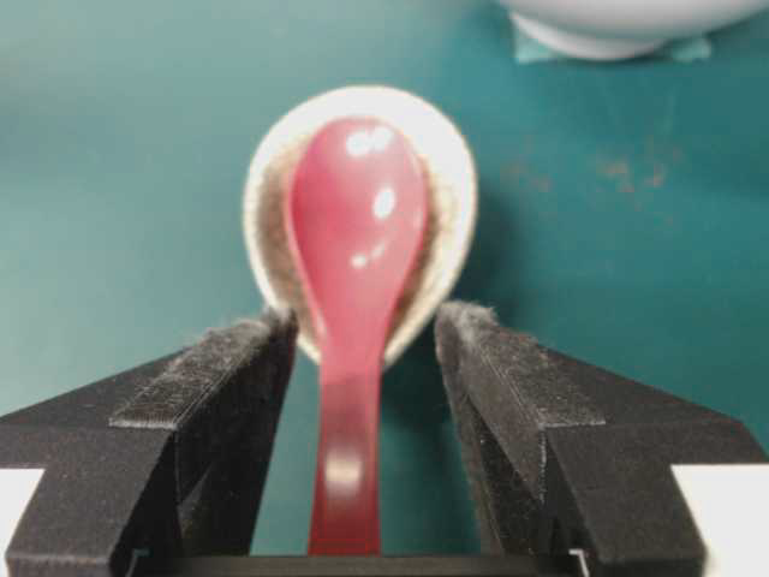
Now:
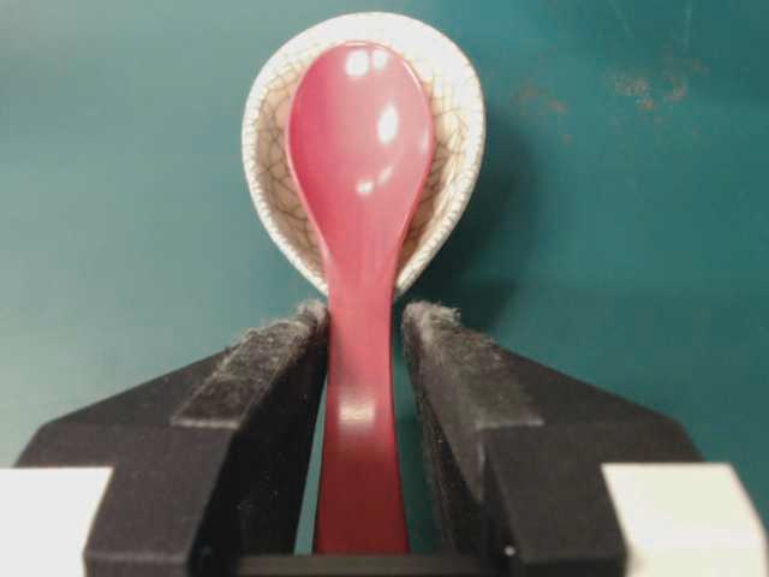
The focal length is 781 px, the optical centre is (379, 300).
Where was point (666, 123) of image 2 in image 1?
[645, 207]
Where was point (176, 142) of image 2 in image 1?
[178, 197]
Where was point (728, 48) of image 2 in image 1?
[706, 138]
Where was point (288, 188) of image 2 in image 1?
[286, 253]
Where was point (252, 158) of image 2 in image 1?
[254, 224]
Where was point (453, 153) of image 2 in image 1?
[444, 228]
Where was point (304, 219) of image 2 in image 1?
[299, 284]
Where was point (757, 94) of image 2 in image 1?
[731, 184]
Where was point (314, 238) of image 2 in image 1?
[308, 303]
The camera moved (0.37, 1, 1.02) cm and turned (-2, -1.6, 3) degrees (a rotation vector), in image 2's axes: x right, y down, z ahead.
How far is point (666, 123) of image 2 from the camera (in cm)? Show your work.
In image 1: (645, 207)
Lens distortion: small
With the camera's turn undone = (645, 207) rotated by (2, 1.6, -3) degrees = (665, 164)
Shift in y = 164 - 123 = 41 px
Pixels from centre = 164 - 300 = -136 px
Depth = (focal length × move down - pixels from centre × move ahead) / shift = (781 × 1 - (-136) × 1.02) / 41 = (781 - (-138.72)) / 41 = 919.72 / 41 = 22.4 cm
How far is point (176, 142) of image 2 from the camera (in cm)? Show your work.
In image 1: (178, 197)
Lens distortion: small
With the camera's turn undone = (178, 197) rotated by (2, 1.6, -3) degrees = (194, 180)
Shift in y = 180 - 142 = 38 px
Pixels from centre = 180 - 300 = -120 px
Depth = (focal length × move down - pixels from centre × move ahead) / shift = (781 × 1 - (-120) × 1.02) / 38 = (781 - (-122.4)) / 38 = 903.4 / 38 = 23.8 cm
